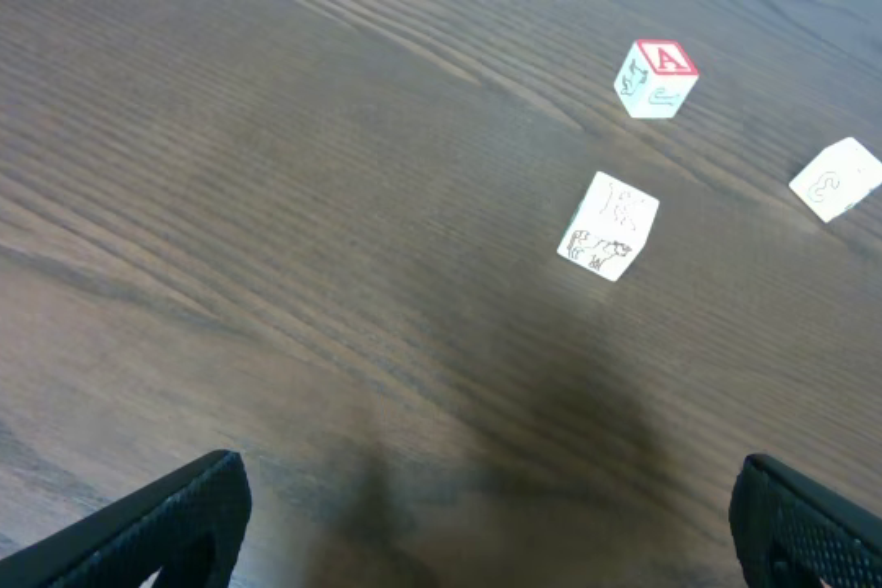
Which direction, left or right, in the image should the cube at <846, 172> be carried to place it onto the block at <606, 236>? -> Left
Would cropping away the right half of the photo leave the block at <606, 236> in it? -> No
